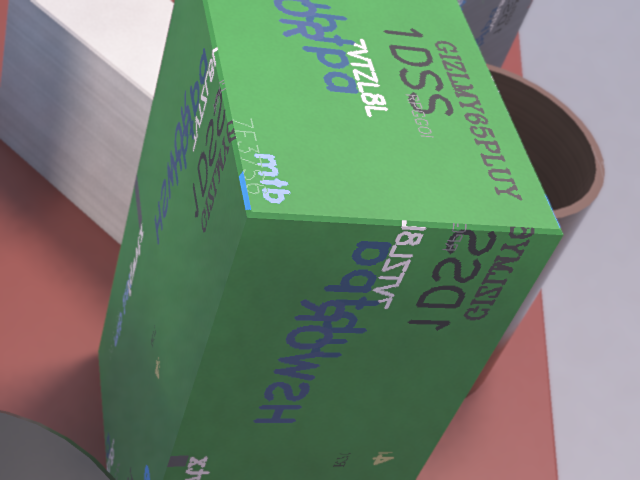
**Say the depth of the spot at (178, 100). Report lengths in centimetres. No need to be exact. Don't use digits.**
twenty-seven centimetres

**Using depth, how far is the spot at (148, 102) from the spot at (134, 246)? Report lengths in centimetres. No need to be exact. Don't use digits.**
seven centimetres

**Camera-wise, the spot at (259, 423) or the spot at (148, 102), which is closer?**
the spot at (259, 423)

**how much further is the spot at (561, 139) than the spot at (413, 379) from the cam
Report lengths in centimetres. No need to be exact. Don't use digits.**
thirteen centimetres

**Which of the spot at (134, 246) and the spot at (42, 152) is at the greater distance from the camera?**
the spot at (42, 152)

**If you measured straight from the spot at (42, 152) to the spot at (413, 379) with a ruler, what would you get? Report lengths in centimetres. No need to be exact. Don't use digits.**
twenty-one centimetres

